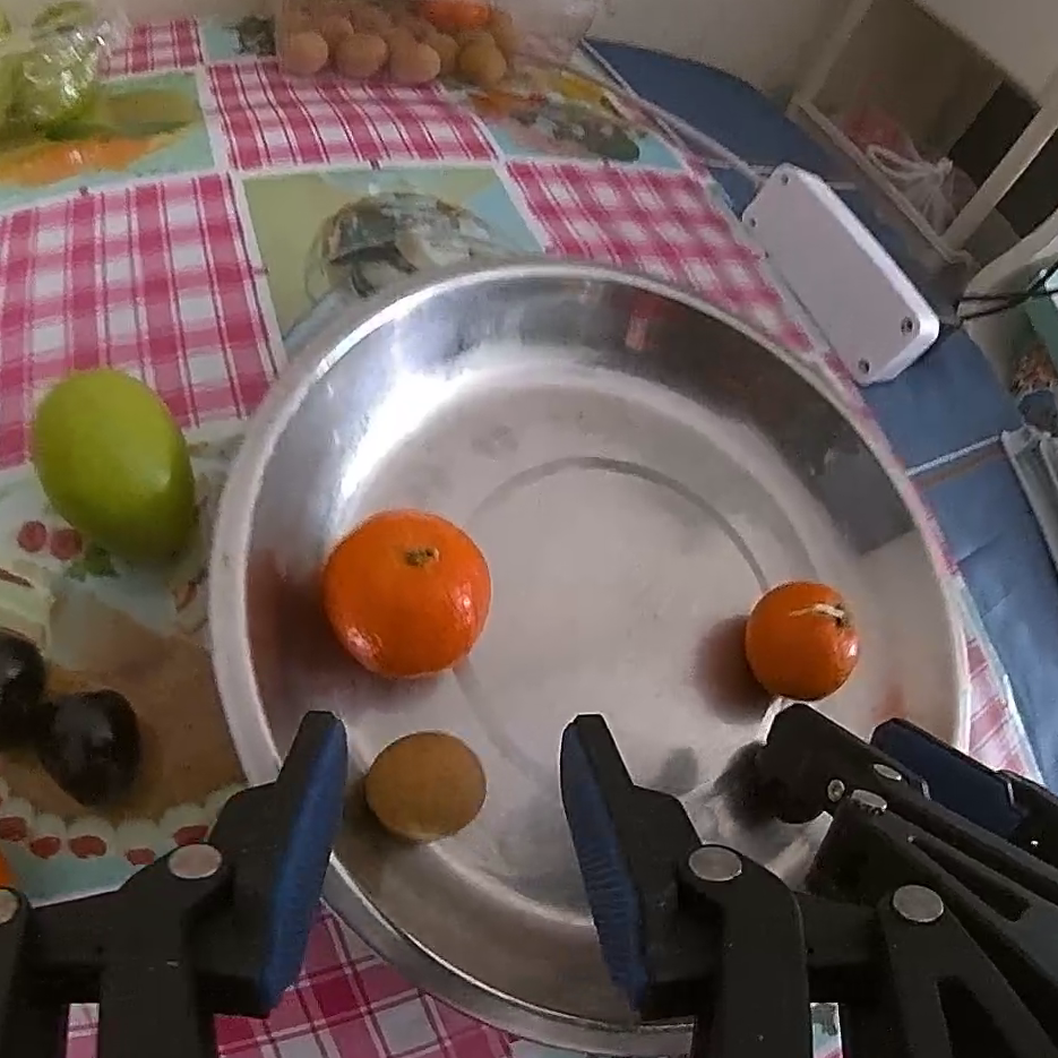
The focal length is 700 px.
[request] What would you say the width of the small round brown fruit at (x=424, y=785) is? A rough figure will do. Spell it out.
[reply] three centimetres
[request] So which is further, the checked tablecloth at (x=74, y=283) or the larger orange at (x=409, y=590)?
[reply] the checked tablecloth
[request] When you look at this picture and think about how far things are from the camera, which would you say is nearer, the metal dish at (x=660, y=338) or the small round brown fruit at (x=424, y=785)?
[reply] the small round brown fruit
